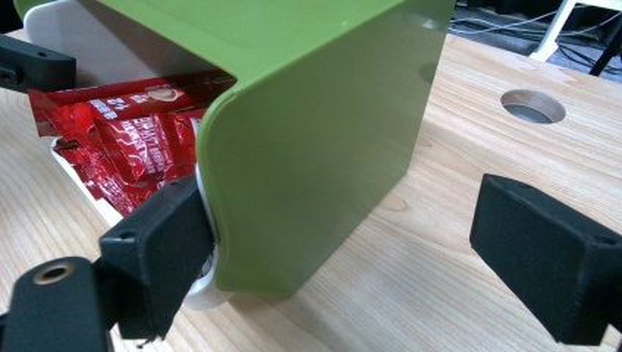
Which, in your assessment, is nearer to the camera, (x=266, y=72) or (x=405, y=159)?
(x=266, y=72)

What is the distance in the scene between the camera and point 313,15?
0.105 metres

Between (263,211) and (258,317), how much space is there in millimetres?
86

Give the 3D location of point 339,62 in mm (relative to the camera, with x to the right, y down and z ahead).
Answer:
(9, -34, 96)

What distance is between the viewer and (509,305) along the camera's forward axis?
163 mm

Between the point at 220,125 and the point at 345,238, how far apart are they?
134 millimetres

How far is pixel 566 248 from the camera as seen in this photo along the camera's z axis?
0.064 m

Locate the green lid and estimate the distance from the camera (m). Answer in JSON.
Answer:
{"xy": [323, 138], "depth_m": 0.111}

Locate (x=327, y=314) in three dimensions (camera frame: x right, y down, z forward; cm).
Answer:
(0.9, 7.1, 16.3)

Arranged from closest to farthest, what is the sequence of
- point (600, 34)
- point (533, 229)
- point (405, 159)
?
point (533, 229), point (405, 159), point (600, 34)

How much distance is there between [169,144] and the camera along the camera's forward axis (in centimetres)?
15.0

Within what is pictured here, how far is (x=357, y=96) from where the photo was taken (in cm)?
11.4

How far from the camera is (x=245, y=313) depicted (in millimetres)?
165

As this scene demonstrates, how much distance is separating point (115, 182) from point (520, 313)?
21.2 centimetres

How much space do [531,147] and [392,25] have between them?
0.196 metres

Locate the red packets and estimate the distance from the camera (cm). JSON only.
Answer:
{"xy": [125, 147], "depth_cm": 14.8}

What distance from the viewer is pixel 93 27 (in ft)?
0.501

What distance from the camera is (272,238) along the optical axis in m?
0.118

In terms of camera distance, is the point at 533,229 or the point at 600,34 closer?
the point at 533,229
